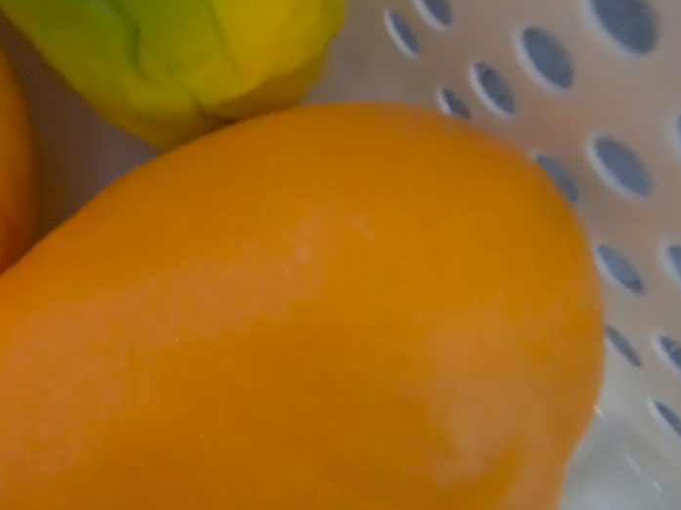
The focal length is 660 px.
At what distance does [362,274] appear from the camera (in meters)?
0.083

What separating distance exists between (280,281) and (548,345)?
0.034 meters

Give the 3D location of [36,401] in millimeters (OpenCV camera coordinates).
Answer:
(-38, 17, 76)

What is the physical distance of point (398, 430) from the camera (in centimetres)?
8.3

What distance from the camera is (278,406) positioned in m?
0.081

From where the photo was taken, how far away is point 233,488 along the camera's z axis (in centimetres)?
7.9

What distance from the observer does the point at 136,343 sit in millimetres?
79

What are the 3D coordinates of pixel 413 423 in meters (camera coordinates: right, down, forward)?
(0.008, 0.019, 0.084)

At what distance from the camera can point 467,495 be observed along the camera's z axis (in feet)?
0.284

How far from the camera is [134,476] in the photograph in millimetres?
77

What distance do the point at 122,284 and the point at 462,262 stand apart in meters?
0.041

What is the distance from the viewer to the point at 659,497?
150mm

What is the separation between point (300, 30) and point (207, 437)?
0.175 ft

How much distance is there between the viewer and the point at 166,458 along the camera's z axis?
0.256 ft

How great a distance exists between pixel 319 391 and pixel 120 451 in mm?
25

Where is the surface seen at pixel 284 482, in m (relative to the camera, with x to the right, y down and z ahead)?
(-0.007, 0.026, 0.081)
